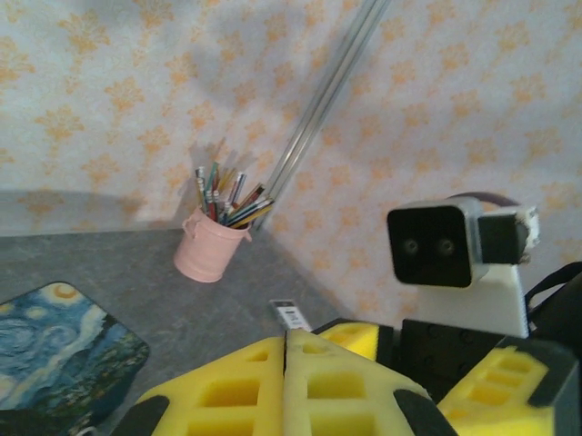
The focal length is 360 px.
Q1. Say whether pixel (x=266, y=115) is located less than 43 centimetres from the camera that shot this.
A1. No.

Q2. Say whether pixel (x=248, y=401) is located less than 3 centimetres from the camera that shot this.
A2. No.

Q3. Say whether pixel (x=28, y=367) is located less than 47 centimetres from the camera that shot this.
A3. Yes.

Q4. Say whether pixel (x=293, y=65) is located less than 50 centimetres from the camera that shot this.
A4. No.

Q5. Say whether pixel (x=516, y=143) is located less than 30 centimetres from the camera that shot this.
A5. No.

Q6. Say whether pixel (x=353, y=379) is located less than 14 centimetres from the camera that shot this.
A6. Yes.

